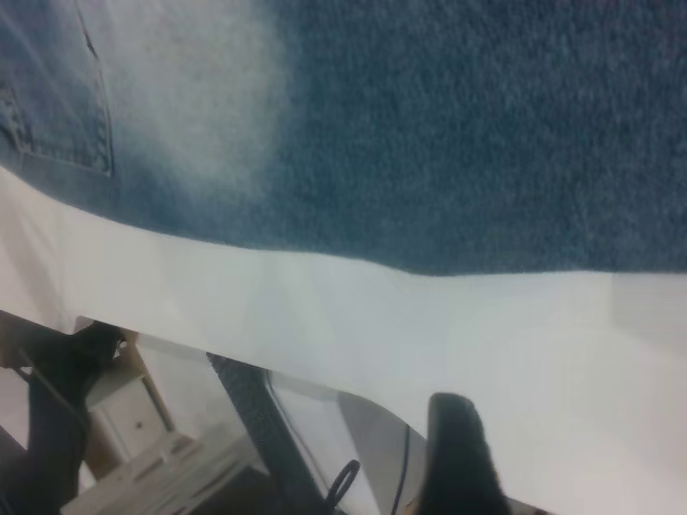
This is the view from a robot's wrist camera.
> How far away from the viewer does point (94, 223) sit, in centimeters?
38.1
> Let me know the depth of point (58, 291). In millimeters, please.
488
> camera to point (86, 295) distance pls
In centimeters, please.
44.9
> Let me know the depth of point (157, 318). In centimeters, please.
38.3
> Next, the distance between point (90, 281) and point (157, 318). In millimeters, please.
77
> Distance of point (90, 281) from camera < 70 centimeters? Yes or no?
yes
